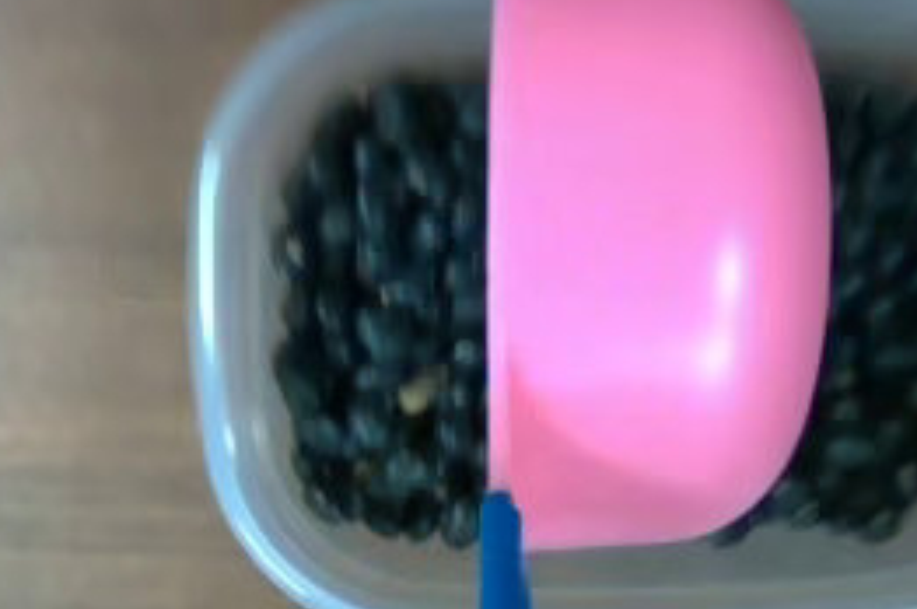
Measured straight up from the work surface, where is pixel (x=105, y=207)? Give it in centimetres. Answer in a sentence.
Its height is 0.0 cm.

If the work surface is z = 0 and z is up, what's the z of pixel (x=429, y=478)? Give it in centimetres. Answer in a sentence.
It's 5.3 cm up.

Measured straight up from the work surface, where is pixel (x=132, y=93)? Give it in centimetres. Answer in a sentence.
Its height is 0.0 cm.

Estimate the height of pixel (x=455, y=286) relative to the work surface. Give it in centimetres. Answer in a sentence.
Its height is 5.5 cm.

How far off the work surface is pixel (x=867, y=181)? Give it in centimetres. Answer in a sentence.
Its height is 4.5 cm.

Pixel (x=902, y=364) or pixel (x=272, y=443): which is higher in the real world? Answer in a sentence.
Pixel (x=272, y=443) is higher.

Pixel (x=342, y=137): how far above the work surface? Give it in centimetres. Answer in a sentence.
It's 5.7 cm up.

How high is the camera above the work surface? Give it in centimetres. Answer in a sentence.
It's 26.6 cm up.

